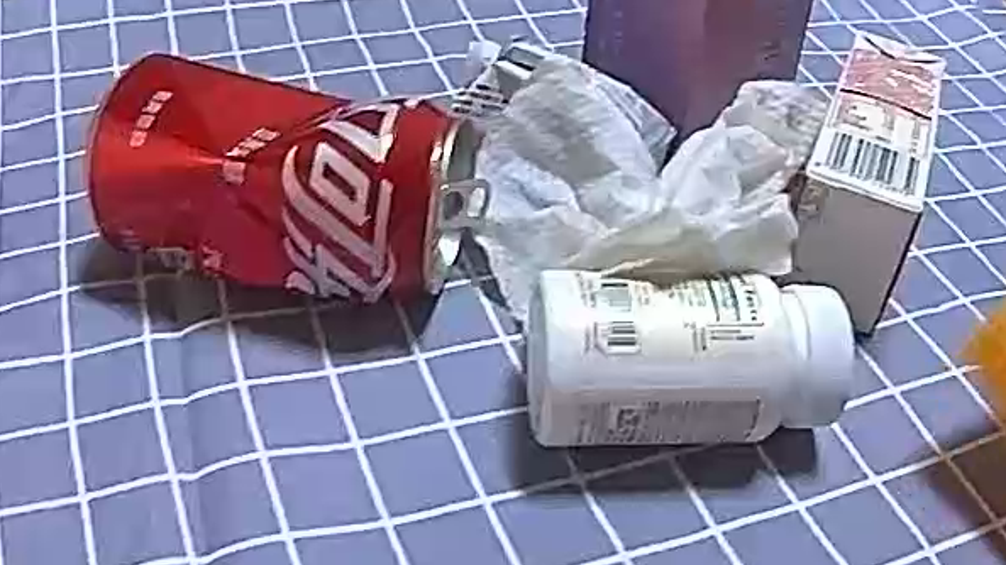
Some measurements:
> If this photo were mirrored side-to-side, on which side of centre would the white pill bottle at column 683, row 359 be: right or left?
left
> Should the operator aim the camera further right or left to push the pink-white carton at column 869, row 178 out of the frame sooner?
left
